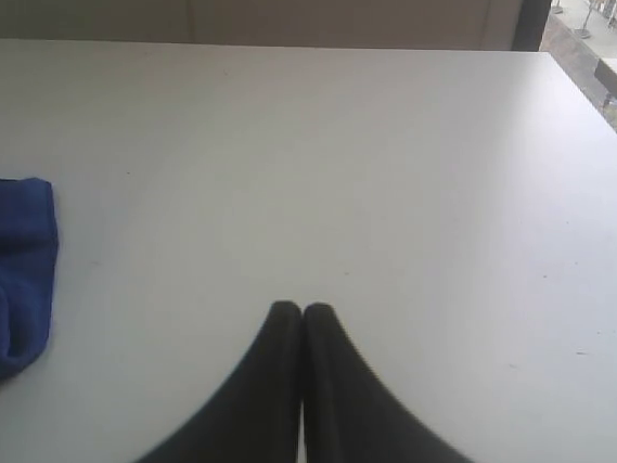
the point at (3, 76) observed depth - 60.0 cm
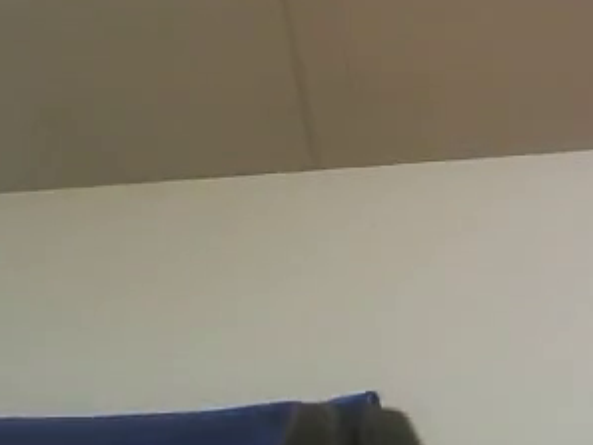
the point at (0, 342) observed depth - 65.9 cm
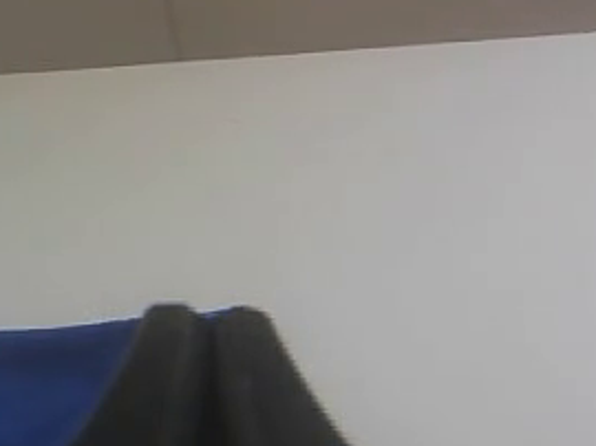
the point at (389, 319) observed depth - 52.3 cm
